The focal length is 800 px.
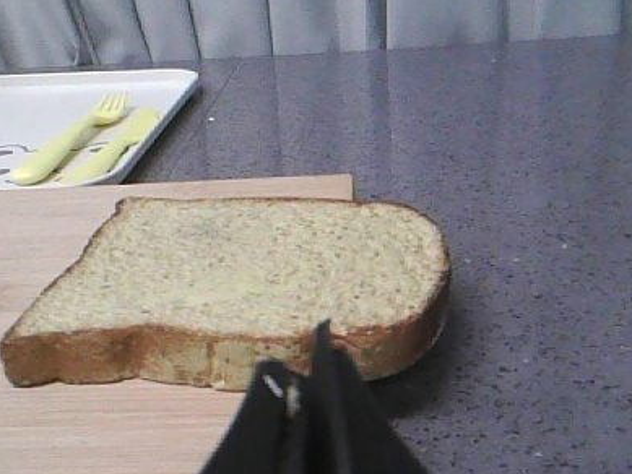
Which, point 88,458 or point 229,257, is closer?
point 88,458

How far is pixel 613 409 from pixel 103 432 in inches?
6.23

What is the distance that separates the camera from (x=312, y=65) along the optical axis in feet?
2.35

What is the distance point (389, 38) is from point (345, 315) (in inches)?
21.58

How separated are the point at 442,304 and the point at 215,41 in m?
0.56

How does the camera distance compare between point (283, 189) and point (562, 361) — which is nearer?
point (562, 361)

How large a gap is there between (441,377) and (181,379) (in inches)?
3.51

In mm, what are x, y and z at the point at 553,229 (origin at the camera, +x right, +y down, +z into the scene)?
(111, -4, 381)

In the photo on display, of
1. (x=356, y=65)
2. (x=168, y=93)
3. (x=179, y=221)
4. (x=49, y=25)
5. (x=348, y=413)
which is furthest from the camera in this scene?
(x=49, y=25)

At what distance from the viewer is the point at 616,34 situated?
737 millimetres

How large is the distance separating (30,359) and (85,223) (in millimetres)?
130

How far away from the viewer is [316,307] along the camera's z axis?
0.855 ft

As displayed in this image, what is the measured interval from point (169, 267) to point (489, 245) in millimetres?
153

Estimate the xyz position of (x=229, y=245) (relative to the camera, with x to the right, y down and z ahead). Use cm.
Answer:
(-3.3, 0.3, 30.5)

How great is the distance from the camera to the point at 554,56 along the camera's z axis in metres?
0.69

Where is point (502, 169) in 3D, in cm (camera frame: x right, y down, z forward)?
(10.6, -3.8, 45.6)

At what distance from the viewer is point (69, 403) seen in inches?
9.96

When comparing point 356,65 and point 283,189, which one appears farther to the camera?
point 356,65

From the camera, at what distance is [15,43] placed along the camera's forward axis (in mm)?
778

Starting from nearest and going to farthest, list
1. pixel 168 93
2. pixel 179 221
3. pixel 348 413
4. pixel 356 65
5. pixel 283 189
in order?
pixel 348 413
pixel 179 221
pixel 283 189
pixel 168 93
pixel 356 65

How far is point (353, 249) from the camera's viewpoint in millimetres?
296

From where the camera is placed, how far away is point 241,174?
1.554 feet

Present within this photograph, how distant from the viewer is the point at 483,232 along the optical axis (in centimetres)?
38.2
